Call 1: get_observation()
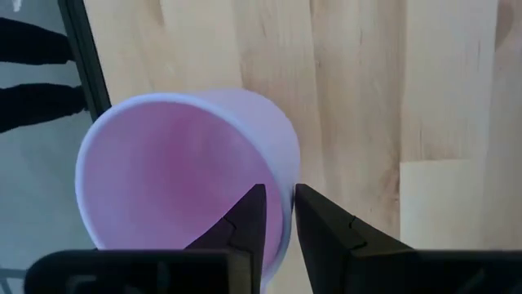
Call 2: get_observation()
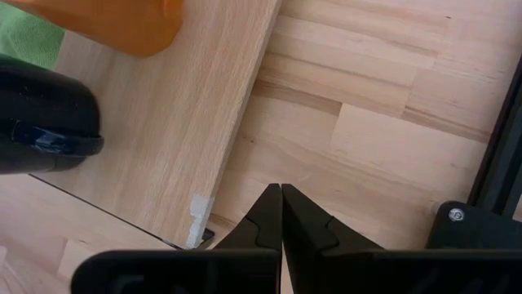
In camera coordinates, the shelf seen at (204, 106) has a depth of twenty-one centimetres.
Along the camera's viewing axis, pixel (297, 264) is eight centimetres out.
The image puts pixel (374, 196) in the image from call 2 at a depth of twenty-three centimetres.
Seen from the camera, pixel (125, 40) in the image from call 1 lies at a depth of sixteen centimetres.
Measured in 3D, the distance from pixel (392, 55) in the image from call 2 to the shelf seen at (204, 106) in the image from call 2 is seventeen centimetres.
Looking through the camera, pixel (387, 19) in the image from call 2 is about twenty-three centimetres away.
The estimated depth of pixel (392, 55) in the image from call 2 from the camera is twenty-three centimetres.
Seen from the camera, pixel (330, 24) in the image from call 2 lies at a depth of twenty-four centimetres.
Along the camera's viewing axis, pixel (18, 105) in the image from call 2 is seventeen centimetres out.
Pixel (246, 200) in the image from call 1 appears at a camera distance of nine centimetres.
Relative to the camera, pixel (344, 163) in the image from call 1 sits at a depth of sixteen centimetres.
